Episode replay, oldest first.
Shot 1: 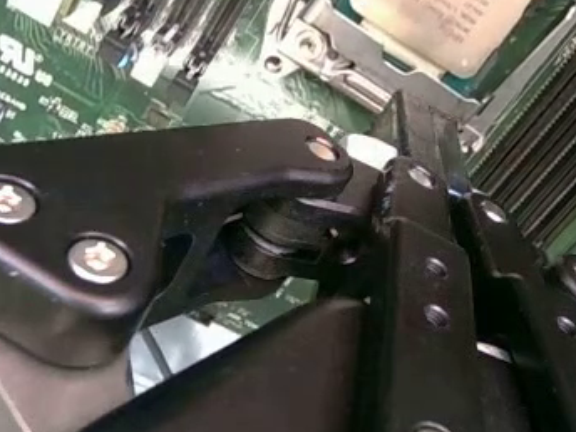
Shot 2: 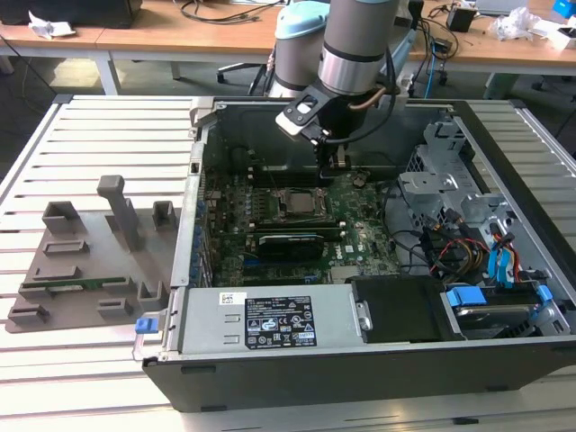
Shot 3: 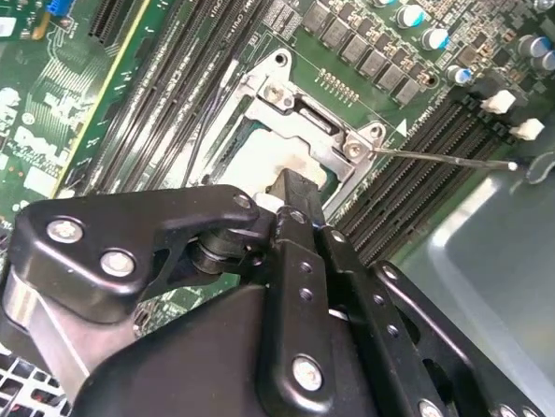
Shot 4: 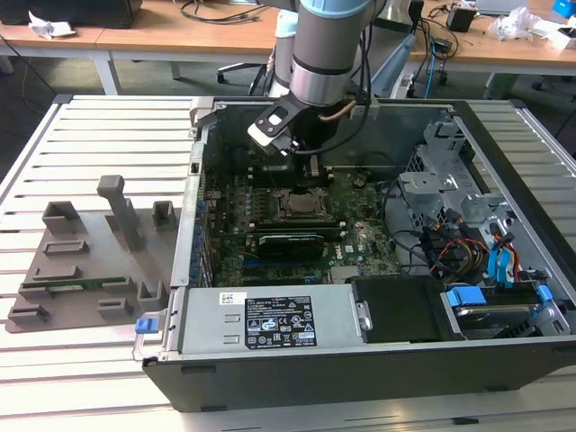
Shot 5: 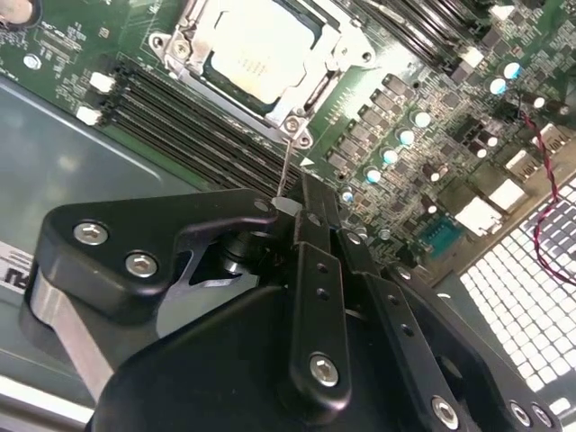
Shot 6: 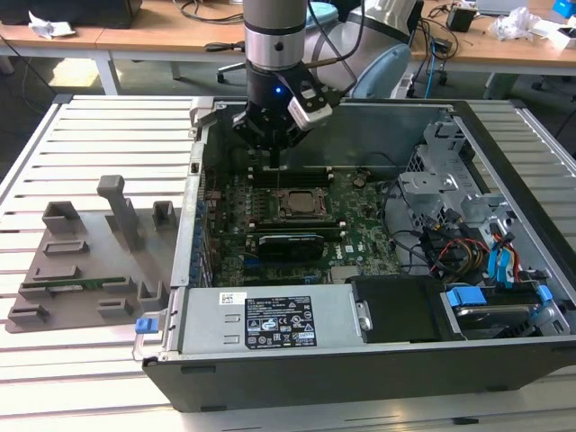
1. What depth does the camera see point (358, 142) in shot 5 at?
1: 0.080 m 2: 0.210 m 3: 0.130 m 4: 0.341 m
2
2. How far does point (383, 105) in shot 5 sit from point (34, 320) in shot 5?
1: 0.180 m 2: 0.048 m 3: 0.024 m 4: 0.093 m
1
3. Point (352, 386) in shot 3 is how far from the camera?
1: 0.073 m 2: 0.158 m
1
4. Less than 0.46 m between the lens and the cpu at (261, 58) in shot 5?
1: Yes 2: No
1
